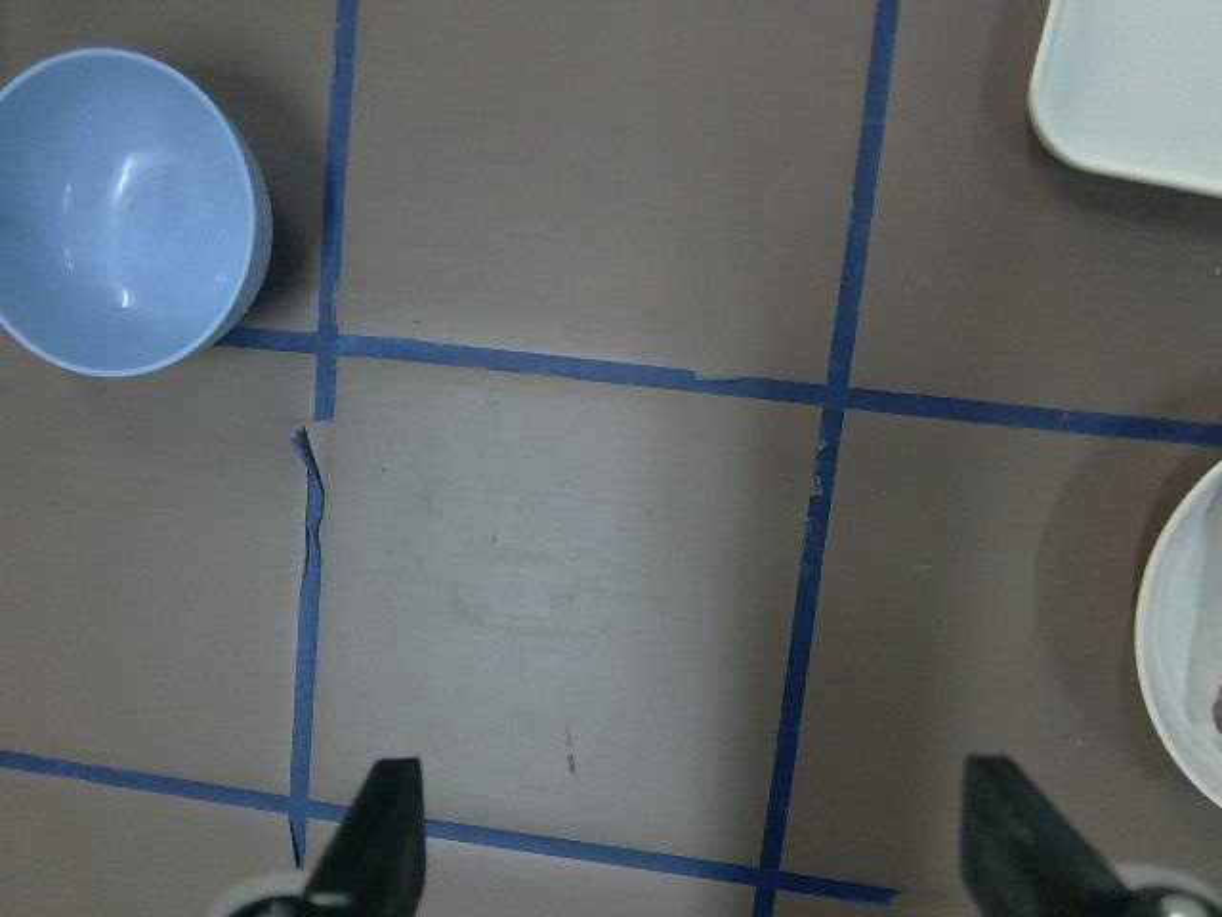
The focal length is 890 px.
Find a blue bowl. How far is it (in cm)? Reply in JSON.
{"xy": [134, 191], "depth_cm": 41.6}
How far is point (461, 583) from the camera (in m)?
0.43
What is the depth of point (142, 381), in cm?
43.6
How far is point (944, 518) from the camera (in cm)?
40.6
